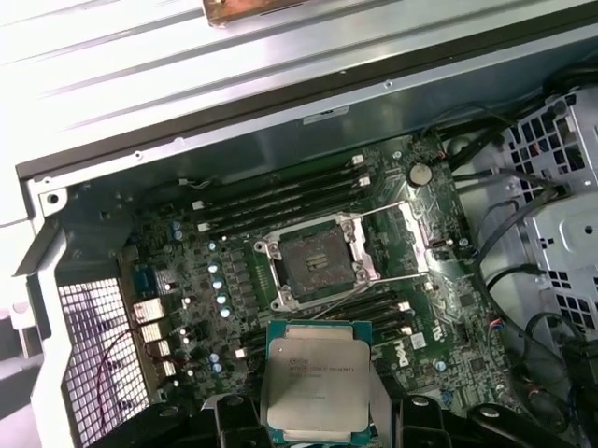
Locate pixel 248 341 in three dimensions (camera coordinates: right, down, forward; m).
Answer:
(-0.043, 0.100, 0.328)

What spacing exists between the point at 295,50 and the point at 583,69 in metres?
0.24

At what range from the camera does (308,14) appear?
373 millimetres

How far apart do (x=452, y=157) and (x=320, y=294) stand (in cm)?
18.3

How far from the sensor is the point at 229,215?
0.34m

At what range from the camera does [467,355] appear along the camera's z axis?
334mm

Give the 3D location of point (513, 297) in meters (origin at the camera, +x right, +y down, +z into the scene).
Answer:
(0.206, 0.066, 0.350)

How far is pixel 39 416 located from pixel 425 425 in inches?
7.55

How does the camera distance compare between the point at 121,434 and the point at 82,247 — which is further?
the point at 82,247

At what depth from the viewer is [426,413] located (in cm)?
10.3

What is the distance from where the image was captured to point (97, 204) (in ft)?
0.81

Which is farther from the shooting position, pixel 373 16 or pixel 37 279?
pixel 373 16

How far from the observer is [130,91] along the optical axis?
0.37m

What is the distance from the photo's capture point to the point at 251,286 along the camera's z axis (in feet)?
1.10

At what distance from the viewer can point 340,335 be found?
0.523ft

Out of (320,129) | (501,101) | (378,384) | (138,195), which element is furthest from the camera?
(501,101)

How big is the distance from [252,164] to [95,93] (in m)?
0.19

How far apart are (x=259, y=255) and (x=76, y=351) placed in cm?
16.1

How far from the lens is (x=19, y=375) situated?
13.08 inches

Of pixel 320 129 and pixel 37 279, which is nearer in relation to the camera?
pixel 37 279

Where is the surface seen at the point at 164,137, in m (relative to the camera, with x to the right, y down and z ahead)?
(-0.069, -0.047, 0.193)

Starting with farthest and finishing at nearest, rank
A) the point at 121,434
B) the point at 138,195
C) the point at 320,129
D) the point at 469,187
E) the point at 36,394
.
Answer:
the point at 469,187 → the point at 138,195 → the point at 320,129 → the point at 36,394 → the point at 121,434

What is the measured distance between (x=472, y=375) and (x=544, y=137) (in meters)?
0.22
